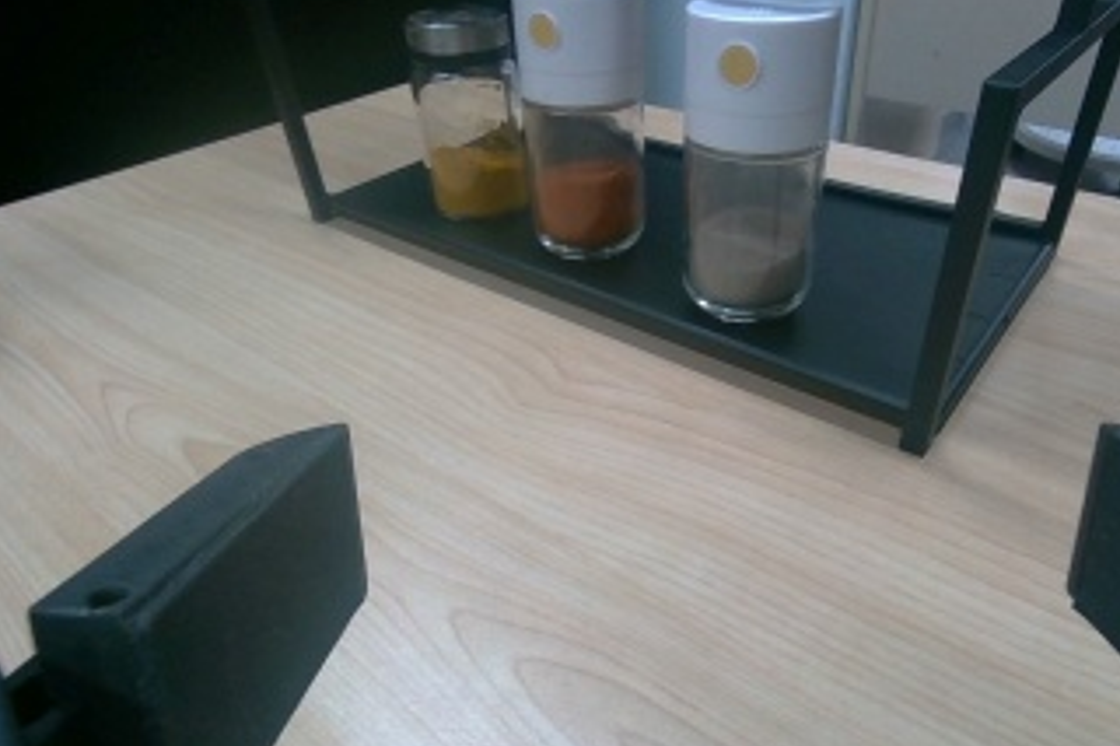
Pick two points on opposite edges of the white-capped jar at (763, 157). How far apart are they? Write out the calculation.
True span ≈ 5.8 cm
Edge pixels: (689, 156), (825, 158)
Span in the image = √((825 − 689)² + (158 − 156)²) = 136 px
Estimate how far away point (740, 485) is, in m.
0.306
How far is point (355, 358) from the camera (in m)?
0.379
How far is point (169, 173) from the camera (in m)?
0.589
